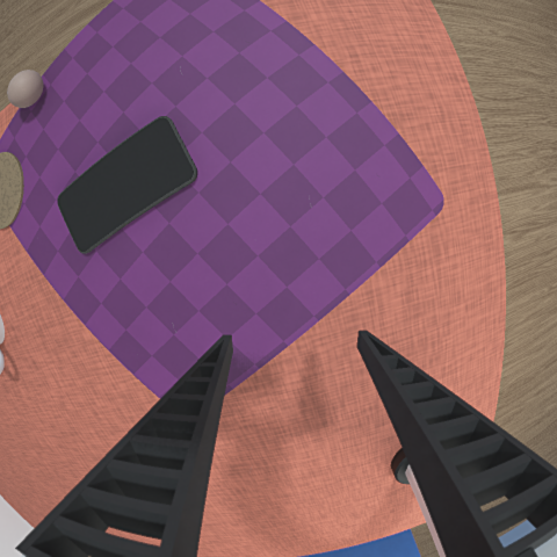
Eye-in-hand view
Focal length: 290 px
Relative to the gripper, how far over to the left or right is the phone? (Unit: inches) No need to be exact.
5 inches to the left
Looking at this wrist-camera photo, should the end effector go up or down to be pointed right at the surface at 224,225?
up
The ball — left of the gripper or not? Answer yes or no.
yes
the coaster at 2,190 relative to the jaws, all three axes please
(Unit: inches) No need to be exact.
13 inches to the left, 4 inches up and 5 inches forward
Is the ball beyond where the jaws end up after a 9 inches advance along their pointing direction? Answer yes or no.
no
